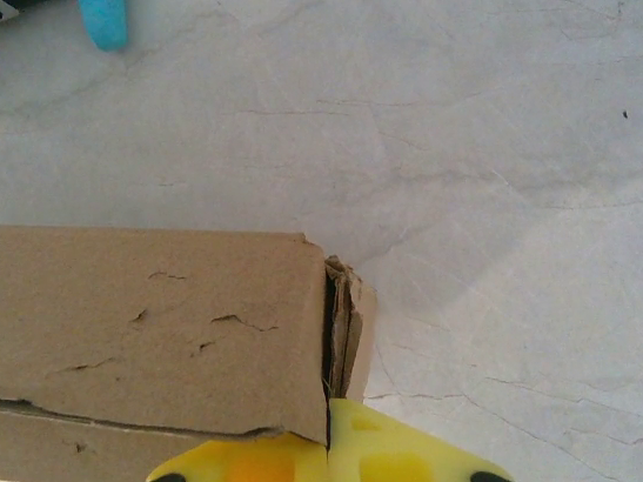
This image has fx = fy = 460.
From the look of it, the spot at column 276, row 69 is 27 cm from the camera.
The distance separating the spot at column 261, row 305 and the spot at column 276, row 69 is roughly 21 cm.
The spot at column 159, row 47 lies at roughly 28 cm from the camera.
